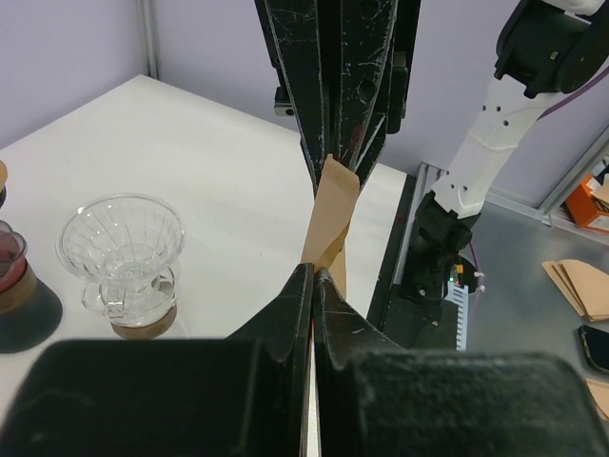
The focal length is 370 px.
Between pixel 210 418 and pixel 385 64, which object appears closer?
pixel 210 418

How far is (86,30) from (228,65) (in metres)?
0.30

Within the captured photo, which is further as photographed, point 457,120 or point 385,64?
point 457,120

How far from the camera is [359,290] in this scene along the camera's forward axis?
1.984 feet

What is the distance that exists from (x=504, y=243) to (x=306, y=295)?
29.77 inches

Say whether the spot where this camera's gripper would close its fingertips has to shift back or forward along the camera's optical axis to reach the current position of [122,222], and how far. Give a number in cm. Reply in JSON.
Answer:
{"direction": "forward", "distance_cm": 21.2}

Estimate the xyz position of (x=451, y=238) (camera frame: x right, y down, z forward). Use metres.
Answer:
(0.216, 0.014, 0.564)

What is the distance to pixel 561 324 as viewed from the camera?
629 mm

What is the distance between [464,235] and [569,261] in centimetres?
31.0

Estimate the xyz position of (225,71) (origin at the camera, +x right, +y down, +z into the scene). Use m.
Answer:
(-0.206, -0.385, 0.906)

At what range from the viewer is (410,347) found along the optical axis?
0.54 meters

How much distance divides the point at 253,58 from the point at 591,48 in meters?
0.68

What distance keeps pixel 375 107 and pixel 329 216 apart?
67 mm

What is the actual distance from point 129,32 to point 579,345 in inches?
43.68

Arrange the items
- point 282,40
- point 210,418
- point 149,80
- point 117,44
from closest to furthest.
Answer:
1. point 210,418
2. point 282,40
3. point 117,44
4. point 149,80

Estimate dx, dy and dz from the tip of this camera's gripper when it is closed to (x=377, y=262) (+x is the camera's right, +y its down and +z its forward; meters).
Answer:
(0.119, 0.039, 0.507)

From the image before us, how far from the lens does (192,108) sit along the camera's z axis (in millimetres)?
873

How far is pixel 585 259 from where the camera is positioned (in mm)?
764

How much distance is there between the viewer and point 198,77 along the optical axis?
3.090 ft

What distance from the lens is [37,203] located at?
59.7 centimetres

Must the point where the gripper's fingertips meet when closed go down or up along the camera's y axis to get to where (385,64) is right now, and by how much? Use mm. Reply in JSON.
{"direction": "up", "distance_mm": 87}

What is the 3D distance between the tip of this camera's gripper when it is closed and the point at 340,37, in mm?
97

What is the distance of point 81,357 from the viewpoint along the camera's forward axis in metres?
0.03

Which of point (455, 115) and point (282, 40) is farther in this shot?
point (455, 115)

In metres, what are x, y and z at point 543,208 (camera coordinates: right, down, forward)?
(0.539, -0.046, 0.847)

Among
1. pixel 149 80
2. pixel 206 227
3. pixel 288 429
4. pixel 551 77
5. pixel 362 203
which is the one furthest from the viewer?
pixel 149 80

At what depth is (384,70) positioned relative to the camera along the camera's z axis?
0.555 ft
